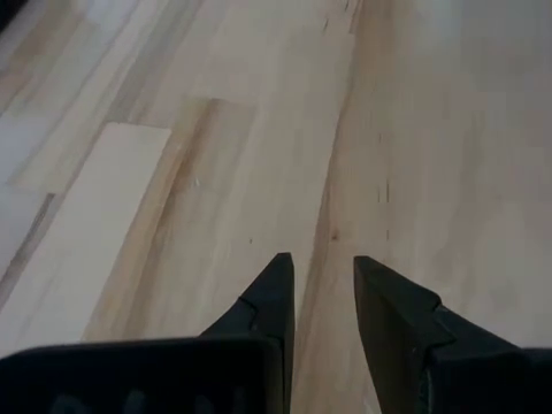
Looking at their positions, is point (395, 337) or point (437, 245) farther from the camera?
point (437, 245)

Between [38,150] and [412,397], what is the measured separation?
9.34 inches

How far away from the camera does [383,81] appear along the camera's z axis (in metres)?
0.215

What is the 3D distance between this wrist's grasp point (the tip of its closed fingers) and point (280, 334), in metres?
0.046

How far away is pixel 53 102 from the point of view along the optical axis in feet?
0.796

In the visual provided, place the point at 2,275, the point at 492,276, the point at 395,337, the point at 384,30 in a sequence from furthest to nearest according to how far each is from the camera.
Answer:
1. the point at 384,30
2. the point at 2,275
3. the point at 492,276
4. the point at 395,337

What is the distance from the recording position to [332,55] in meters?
0.230

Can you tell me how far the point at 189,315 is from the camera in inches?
6.65

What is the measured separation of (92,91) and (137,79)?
0.029 metres

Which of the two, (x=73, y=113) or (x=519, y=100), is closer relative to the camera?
(x=519, y=100)

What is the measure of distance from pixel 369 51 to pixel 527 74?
0.092 meters

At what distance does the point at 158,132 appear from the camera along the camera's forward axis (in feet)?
0.722

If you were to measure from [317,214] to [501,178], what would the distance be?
94 mm

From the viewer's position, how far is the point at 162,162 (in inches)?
8.25

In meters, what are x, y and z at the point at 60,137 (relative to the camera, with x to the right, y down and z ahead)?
(-0.126, -0.041, 0.229)

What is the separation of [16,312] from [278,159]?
5.68 inches

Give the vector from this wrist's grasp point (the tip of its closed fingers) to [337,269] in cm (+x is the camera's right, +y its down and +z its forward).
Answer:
(0.9, 0.9, 6.0)

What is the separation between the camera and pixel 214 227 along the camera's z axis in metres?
0.187

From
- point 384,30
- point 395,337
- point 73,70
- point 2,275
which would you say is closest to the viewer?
point 395,337

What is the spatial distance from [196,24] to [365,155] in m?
0.156

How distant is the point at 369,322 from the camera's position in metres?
0.091

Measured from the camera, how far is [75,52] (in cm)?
26.3

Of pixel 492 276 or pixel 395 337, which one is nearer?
pixel 395 337

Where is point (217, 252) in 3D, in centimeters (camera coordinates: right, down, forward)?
(-2.7, 2.2, 18.1)

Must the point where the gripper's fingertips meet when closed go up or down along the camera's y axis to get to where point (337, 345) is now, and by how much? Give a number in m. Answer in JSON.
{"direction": "down", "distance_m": 0.038}

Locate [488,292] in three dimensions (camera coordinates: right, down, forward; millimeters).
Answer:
(92, 37, 154)

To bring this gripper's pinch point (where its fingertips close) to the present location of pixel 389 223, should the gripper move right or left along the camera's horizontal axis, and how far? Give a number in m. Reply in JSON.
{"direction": "right", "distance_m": 0.035}
